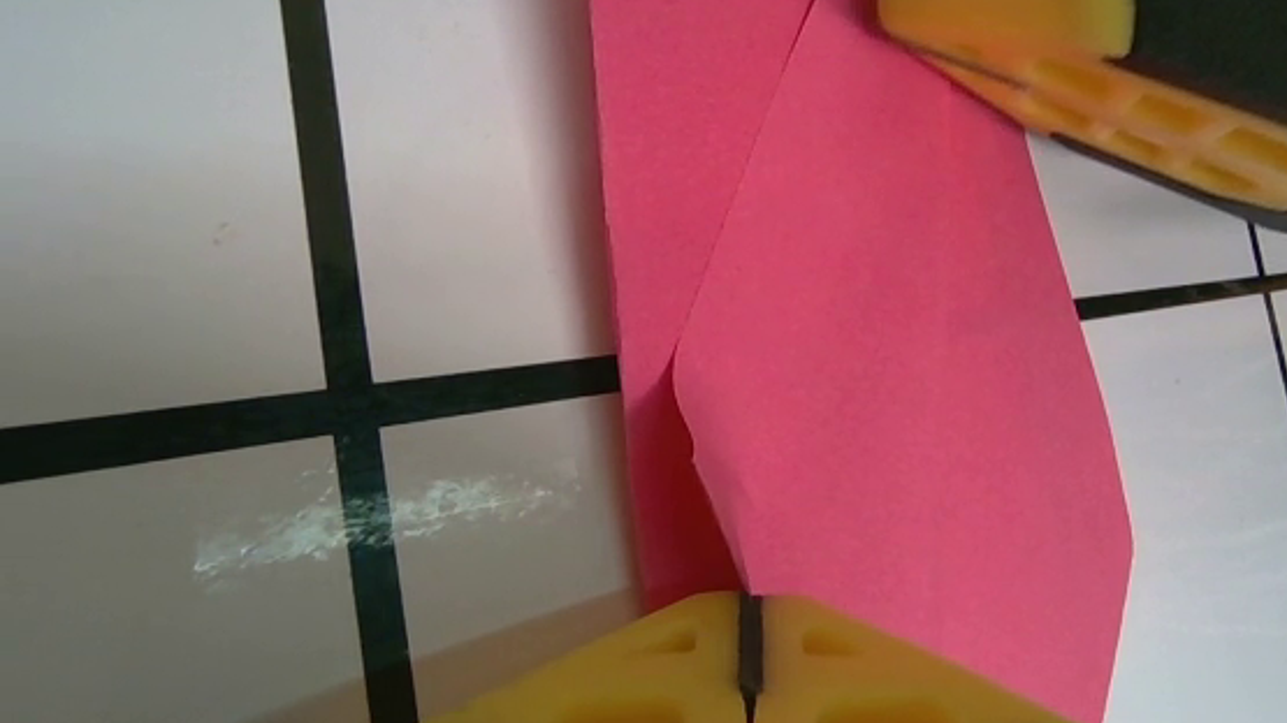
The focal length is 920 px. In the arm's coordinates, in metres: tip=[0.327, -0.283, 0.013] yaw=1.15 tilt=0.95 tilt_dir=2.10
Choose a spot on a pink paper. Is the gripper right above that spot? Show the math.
Pink paper: pixel (889, 385)
Going straight down, the gripper lands at: (708, 637)
Error right in the picture ~ 0.027 m
Error up in the picture ~ 0.030 m
Picture right, in the arm's axes = (cos(yaw), sin(yaw)) = (cos(1.15), sin(1.15)) = (0.408, 0.913)
Picture up, in the arm's axes = (-sin(yaw), cos(yaw)) = (-0.913, 0.408)
Move = error right * picture right + error up * picture up = 0.027 * (0.408, 0.913) + 0.030 * (-0.913, 0.408) = (-0.016, 0.037) m
New position = tip + move = (0.327, -0.283) + (-0.016, 0.037) = (0.311, -0.246) m
Length of the move = sqrt((-0.016)**2 + 0.037**2) = 0.040 m
Lined up (within 0.02 m)? 0.040 >= 0.02, so no
